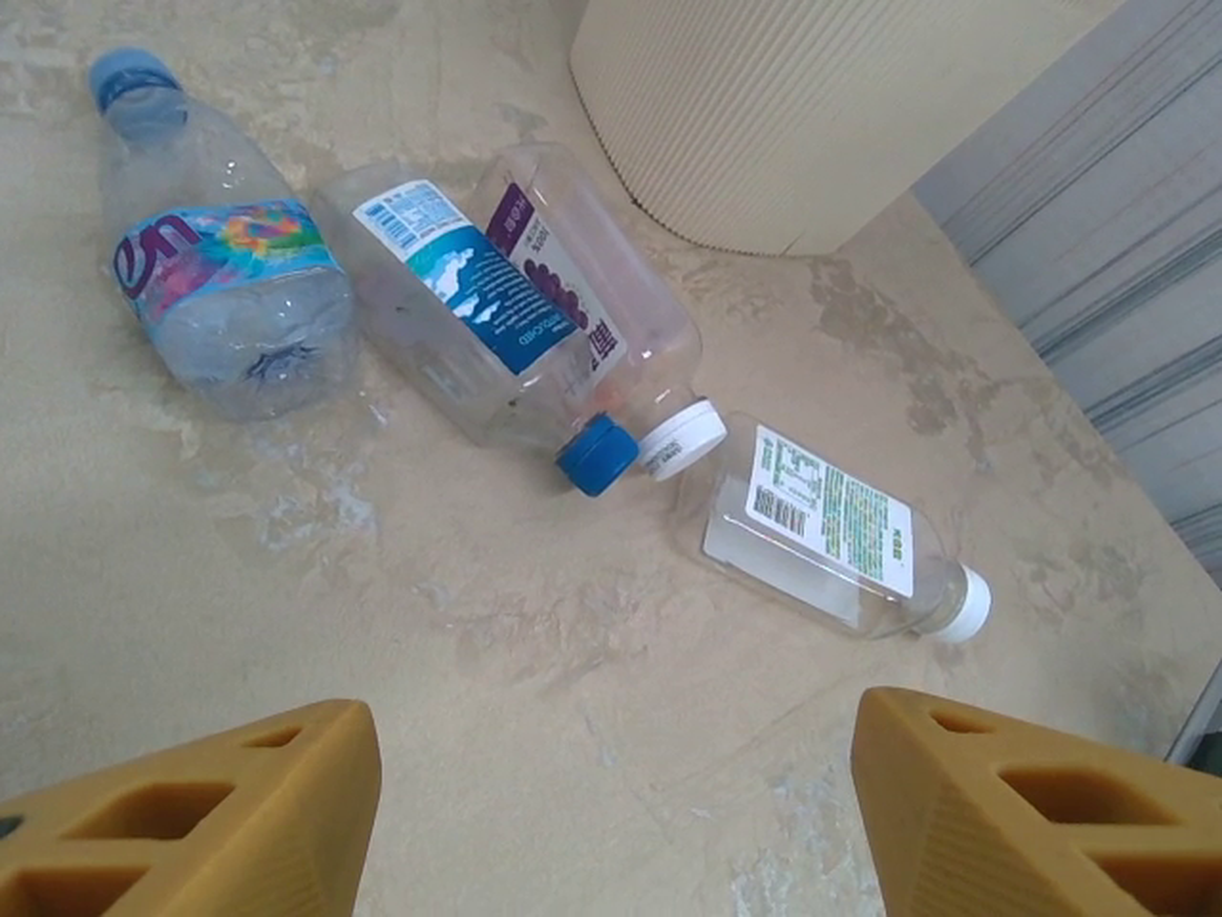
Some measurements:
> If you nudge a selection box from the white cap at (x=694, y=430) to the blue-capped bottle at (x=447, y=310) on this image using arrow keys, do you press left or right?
left
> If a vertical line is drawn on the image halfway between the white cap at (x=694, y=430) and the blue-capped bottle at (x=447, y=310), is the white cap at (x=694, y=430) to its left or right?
right
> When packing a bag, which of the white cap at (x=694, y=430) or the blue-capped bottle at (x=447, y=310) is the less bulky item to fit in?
the white cap
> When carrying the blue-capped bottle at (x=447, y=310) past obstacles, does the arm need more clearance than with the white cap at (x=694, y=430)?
yes
